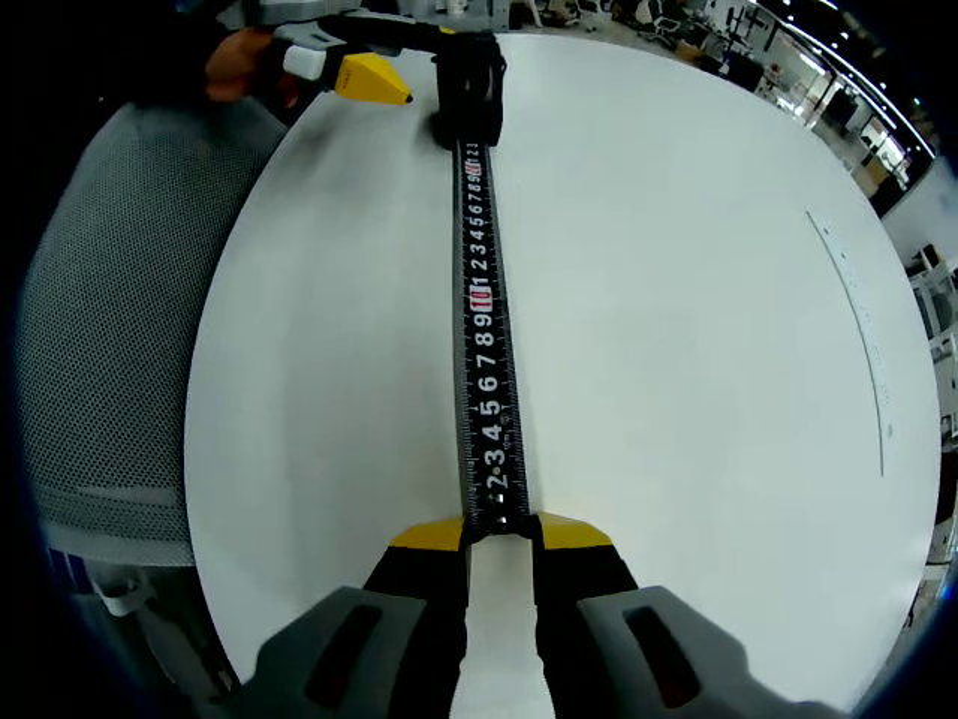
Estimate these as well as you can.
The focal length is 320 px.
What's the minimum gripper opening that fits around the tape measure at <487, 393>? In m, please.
0.024m
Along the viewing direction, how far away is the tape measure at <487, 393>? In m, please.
0.130m
